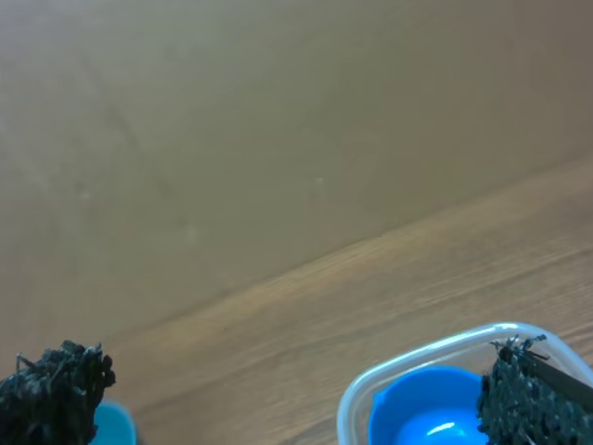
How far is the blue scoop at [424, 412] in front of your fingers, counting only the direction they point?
about 5 inches

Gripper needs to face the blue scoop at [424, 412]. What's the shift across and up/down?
4 inches right and 7 inches down

